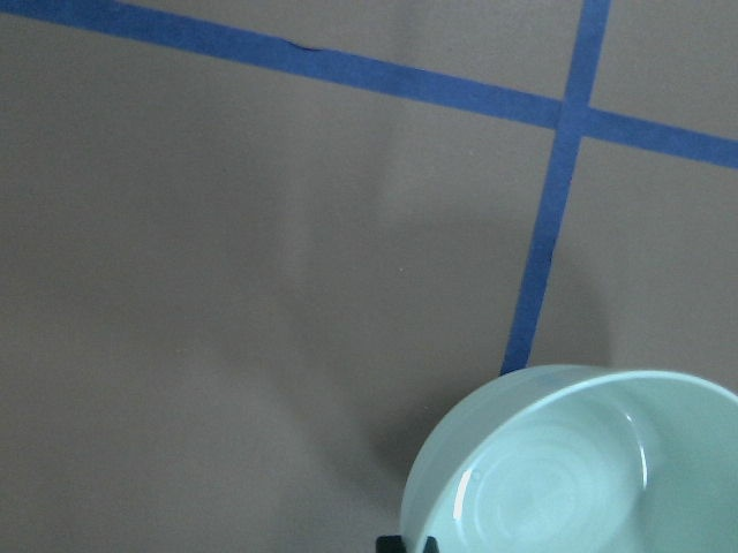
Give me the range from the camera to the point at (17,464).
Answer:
Looks like 185 millimeters.
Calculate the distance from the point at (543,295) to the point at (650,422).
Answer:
Roughly 59 millimeters in a straight line.
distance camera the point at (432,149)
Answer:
It's roughly 182 millimeters from the lens.
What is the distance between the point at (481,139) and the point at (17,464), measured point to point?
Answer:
roughly 196 millimeters
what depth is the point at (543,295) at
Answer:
Estimated at 197 millimeters.
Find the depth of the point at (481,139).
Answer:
Roughly 184 millimeters from the viewpoint.
